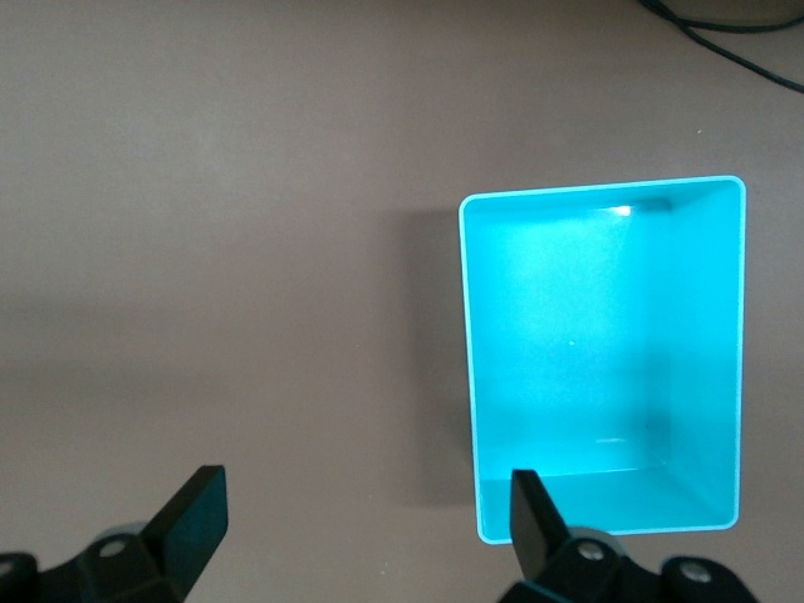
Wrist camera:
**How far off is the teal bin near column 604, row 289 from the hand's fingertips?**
420 mm

